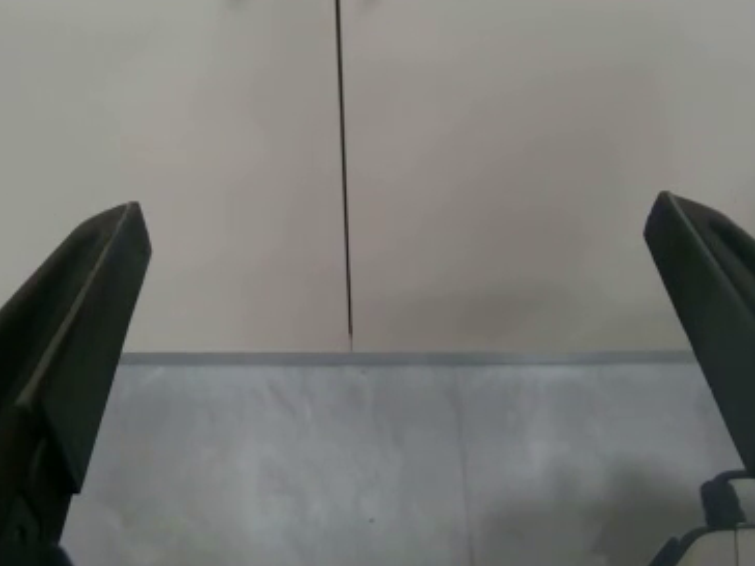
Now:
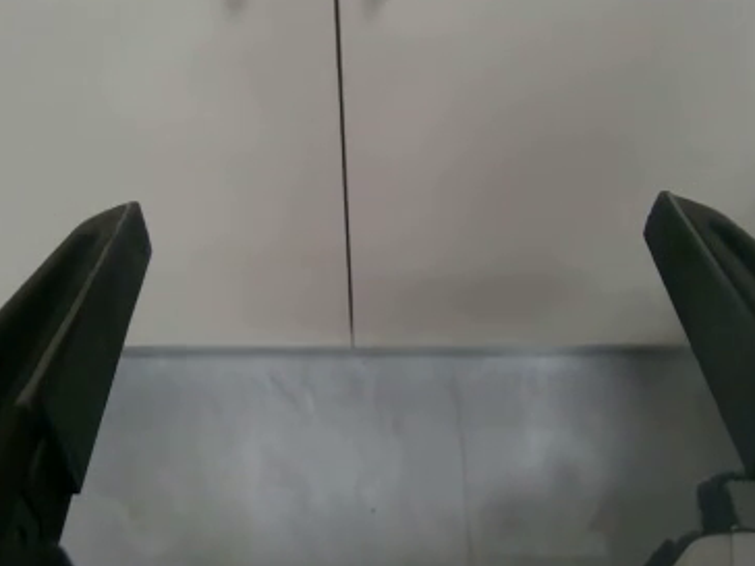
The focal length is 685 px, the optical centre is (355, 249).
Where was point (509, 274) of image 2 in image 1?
[508, 278]
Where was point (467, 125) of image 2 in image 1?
[466, 124]
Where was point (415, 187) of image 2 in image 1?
[414, 187]
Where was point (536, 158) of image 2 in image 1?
[534, 158]
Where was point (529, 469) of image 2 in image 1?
[530, 480]
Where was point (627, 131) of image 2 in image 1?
[625, 130]
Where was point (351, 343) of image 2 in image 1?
[350, 349]
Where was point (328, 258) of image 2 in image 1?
[327, 260]
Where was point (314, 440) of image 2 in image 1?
[312, 449]
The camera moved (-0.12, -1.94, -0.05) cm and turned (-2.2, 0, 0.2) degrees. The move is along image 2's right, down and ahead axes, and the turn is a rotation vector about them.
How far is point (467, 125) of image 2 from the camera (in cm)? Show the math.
Match in image 1: (466, 124)
Lens distortion: small
Without the rotation = (466, 124) rotated by (2.2, 0, -0.2) degrees = (466, 96)
Parallax in y = 96 - 125 = -29 px
Pixels from centre = 96 - 249 = -153 px
Depth = (focal length * move down - pixels from centre * move ahead) / parallax = (685 * (-1.94) - (-153) * (-0.05)) / (-29) = (-1328.9 - 7.65) / (-29) = -1336.55 / (-29) = 46.1 cm
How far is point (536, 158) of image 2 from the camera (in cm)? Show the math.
Match in image 1: (534, 158)
Lens distortion: small
Without the rotation = (534, 158) rotated by (2.2, 0, -0.2) degrees = (535, 130)
Parallax in y = 130 - 158 = -28 px
Pixels from centre = 130 - 249 = -119 px
Depth = (focal length * move down - pixels from centre * move ahead) / parallax = (685 * (-1.94) - (-119) * (-0.05)) / (-28) = (-1328.9 - 5.95) / (-28) = -1334.85 / (-28) = 47.7 cm
